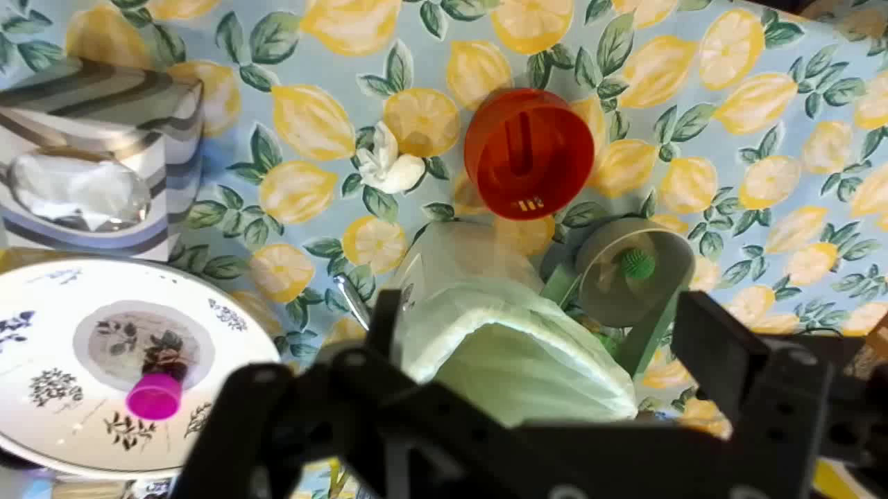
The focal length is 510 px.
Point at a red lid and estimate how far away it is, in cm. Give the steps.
Position in the image: (528, 151)
Edges: (481, 105), (569, 200)
Apparent size = √((569 − 481)² + (200 − 105)²) = 129 px
Actual size ≈ 13.3 cm
Distance from the camera = focal length × actual size / apparent size = 510 × 13.3 / 129 = 52.6 cm
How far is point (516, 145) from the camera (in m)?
0.542
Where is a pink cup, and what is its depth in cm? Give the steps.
Position in the image: (155, 394)
Edges: (140, 418), (172, 377)
Apparent size = √((172 − 140)² + (418 − 377)²) = 52 px
Actual size ≈ 6.3 cm
Distance from the camera = focal length × actual size / apparent size = 510 × 6.3 / 52 = 61.8 cm
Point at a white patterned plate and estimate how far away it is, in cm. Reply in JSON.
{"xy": [103, 316], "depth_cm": 57.6}
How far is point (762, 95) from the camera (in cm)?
56.9
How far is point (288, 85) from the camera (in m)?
0.479
